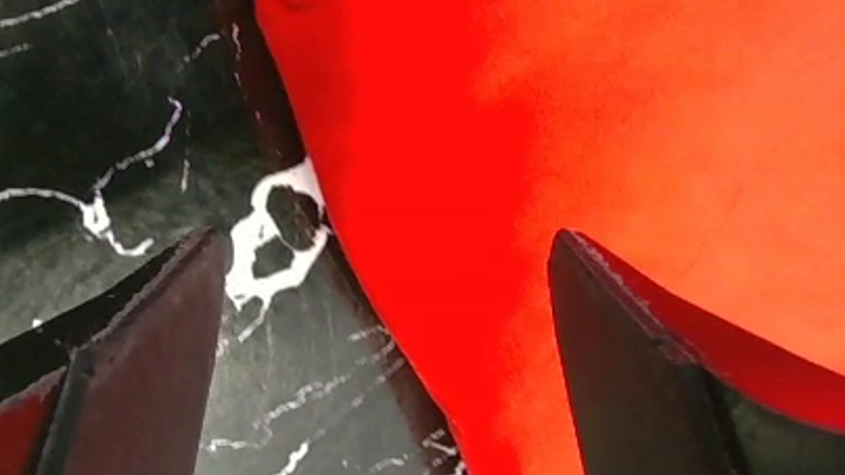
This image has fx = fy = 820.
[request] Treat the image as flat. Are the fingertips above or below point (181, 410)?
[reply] Above
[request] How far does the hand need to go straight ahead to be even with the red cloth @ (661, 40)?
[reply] 6.1 cm
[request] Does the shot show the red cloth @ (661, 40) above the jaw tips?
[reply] Yes
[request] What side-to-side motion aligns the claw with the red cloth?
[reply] Right by 6.5 cm
